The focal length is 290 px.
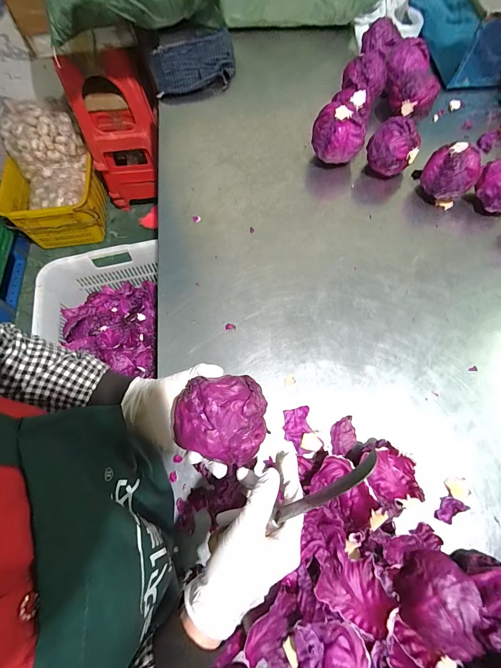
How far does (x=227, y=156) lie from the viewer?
75.9cm

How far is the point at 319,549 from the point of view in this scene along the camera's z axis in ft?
1.260

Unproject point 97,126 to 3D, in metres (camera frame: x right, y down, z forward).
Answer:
(-0.697, -0.944, 1.332)

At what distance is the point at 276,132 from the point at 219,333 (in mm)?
609

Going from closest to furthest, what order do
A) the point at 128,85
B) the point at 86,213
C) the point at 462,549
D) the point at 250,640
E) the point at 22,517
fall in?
1. the point at 22,517
2. the point at 250,640
3. the point at 462,549
4. the point at 128,85
5. the point at 86,213

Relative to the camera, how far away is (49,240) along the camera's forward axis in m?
1.547

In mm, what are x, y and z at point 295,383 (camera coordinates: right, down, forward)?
(82, 90, 527)

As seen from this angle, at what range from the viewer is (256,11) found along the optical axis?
0.908 metres

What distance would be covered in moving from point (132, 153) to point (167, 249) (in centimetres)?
113.5

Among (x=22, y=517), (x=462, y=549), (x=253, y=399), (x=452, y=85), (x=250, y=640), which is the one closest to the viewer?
(x=22, y=517)

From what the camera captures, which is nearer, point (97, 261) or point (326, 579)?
point (326, 579)

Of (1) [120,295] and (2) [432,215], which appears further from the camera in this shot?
(1) [120,295]

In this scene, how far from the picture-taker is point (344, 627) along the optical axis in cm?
37.5

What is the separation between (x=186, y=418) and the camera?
30.6 cm

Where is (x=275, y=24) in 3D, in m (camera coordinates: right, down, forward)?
(0.080, -0.997, 0.942)

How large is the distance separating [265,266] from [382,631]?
0.582 metres

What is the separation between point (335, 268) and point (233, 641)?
63.0 centimetres

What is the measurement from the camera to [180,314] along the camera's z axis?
0.583m

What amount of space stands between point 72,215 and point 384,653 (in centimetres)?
176.0

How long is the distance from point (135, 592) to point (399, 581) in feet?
1.119

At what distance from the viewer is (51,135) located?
143.8 centimetres

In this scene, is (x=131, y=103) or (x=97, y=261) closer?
(x=97, y=261)

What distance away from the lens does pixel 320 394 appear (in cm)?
52.1
